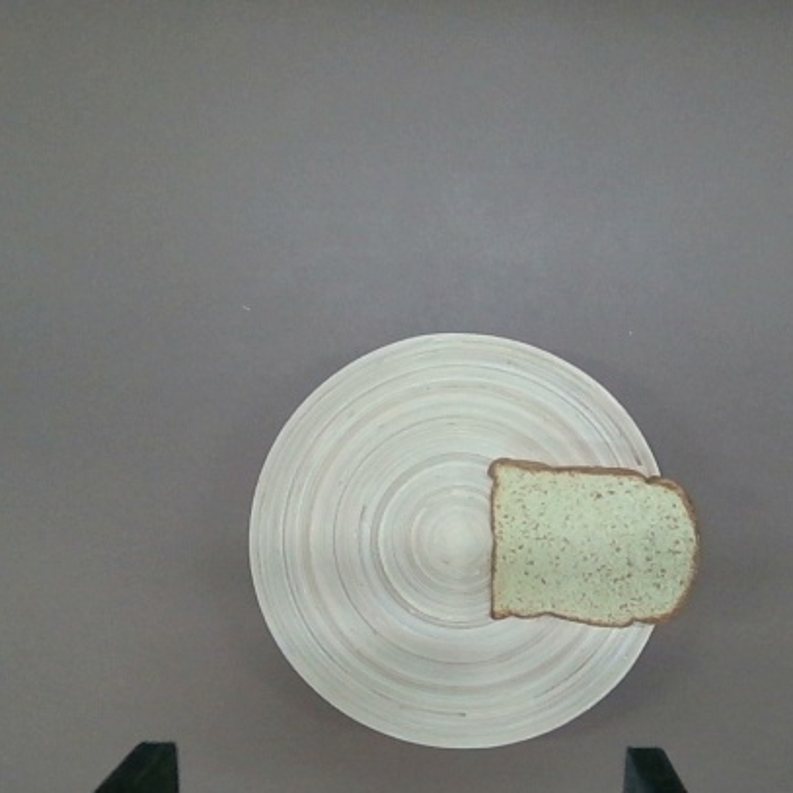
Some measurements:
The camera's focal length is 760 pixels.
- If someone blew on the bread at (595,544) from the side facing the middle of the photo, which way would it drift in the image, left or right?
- right
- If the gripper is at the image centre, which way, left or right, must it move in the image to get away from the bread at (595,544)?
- left
